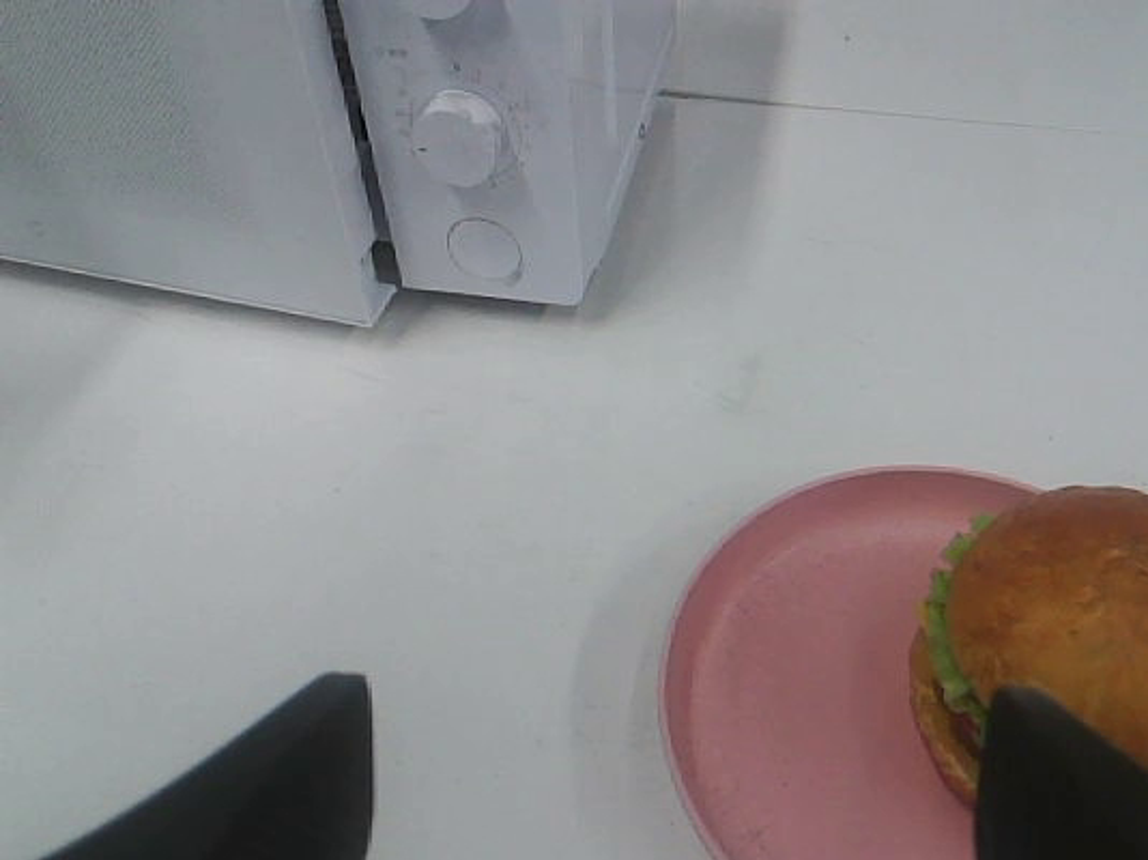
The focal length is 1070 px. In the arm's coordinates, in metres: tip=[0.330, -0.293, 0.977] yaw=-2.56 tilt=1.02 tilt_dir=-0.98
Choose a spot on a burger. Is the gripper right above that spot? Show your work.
Burger: pixel (1118, 633)
Where the gripper would land: below the image
Offset right in the image ~ 0.126 m
Offset up in the image ~ 0.105 m
Image right, in the arm's axes = (cos(yaw), sin(yaw)) = (cos(-2.56), sin(-2.56)) = (-0.836, -0.549)
Image up, in the arm's axes = (-sin(yaw), cos(yaw)) = (0.549, -0.836)
Move = offset right * image right + offset up * image up = 0.126 * (-0.836, -0.549) + 0.105 * (0.549, -0.836) = (-0.048, -0.157) m
Target = tip + move = (0.330, -0.293) + (-0.048, -0.157) = (0.282, -0.450) m
Distance to move = sqrt((-0.048)**2 + (-0.157)**2) = 0.164 m
Lined up (within 0.02 m)? 0.164 >= 0.02, so no
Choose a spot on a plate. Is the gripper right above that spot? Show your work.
Plate: pixel (818, 734)
Where the gripper would land: below the image
Offset right in the image ~ 0.047 m
Offset up in the image ~ 0.114 m
Image right, in the arm's axes = (cos(yaw), sin(yaw)) = (cos(-2.56), sin(-2.56)) = (-0.836, -0.549)
Image up, in the arm's axes = (-sin(yaw), cos(yaw)) = (0.549, -0.836)
Move = offset right * image right + offset up * image up = 0.047 * (-0.836, -0.549) + 0.114 * (0.549, -0.836) = (0.023, -0.121) m
Target = tip + move = (0.330, -0.293) + (0.023, -0.121) = (0.353, -0.414) m
Distance to move = sqrt(0.023**2 + (-0.121)**2) = 0.123 m
Lined up (within 0.02 m)? 0.123 >= 0.02, so no
